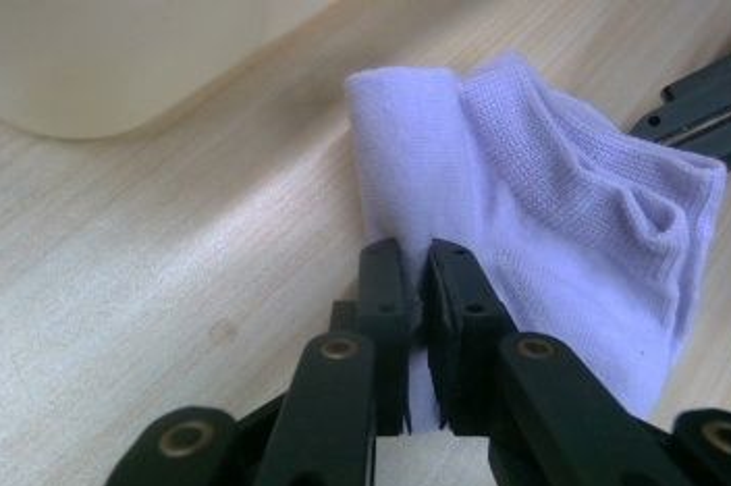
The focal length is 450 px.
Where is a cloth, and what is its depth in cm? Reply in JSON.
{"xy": [499, 171], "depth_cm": 11.1}
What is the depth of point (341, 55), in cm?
12.7
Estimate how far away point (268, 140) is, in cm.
11.7
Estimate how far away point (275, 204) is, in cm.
11.5
